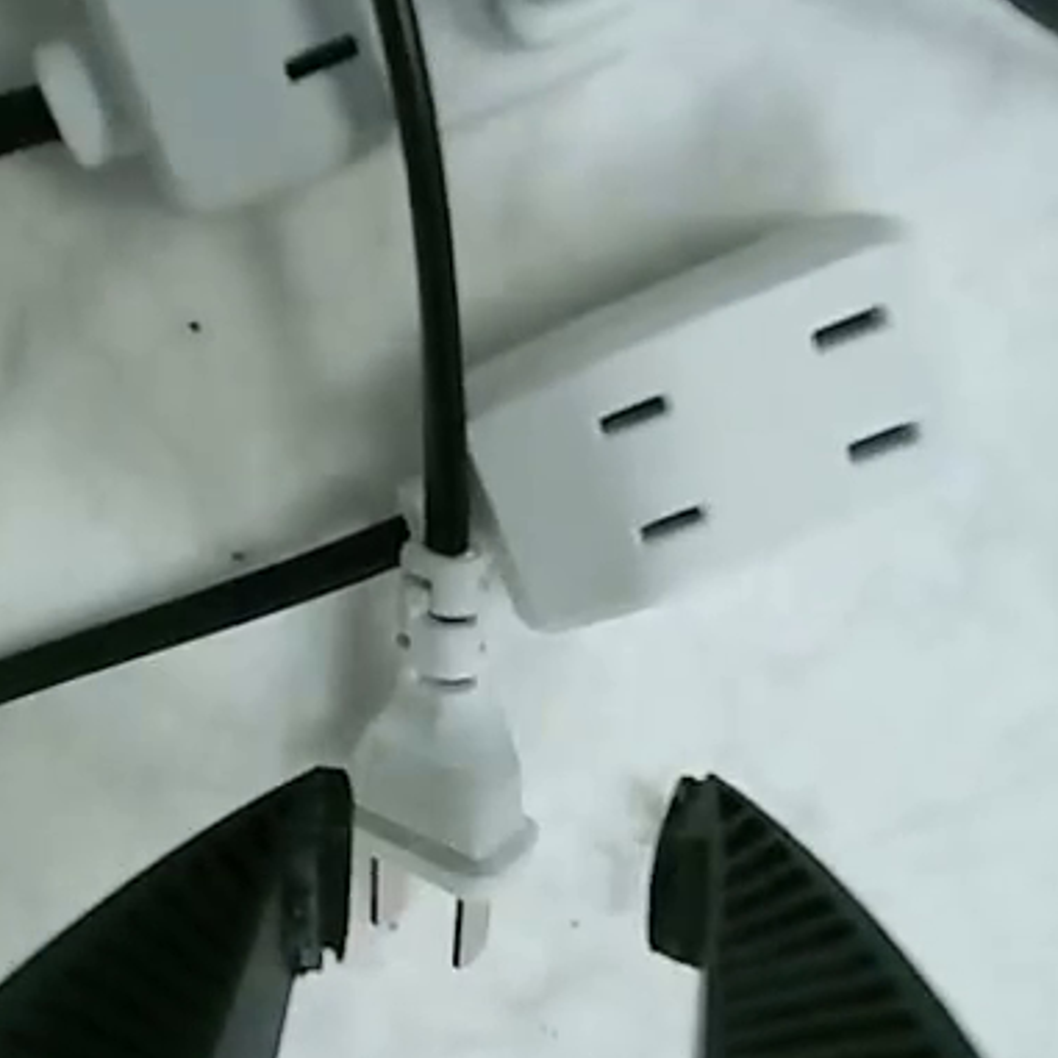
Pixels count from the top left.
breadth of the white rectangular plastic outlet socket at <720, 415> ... 3.1 cm
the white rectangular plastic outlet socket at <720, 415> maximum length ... 4.7 cm
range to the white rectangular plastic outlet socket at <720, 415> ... 12.9 cm
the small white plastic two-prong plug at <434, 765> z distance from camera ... 14.0 cm
